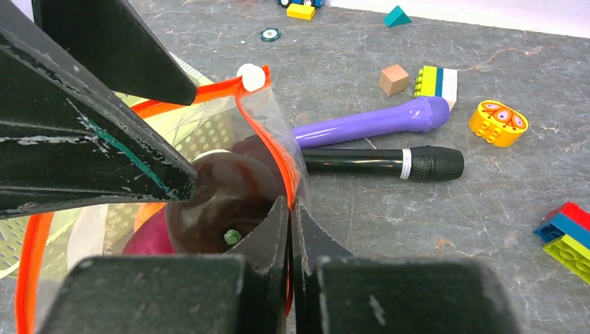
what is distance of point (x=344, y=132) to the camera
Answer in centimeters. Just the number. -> 39.9
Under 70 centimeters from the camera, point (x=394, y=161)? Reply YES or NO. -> YES.
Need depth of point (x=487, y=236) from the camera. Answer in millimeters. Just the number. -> 341
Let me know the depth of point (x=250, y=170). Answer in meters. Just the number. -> 0.154
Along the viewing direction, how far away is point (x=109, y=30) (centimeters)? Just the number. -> 15.1
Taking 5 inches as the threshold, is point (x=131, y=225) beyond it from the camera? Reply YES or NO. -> YES.
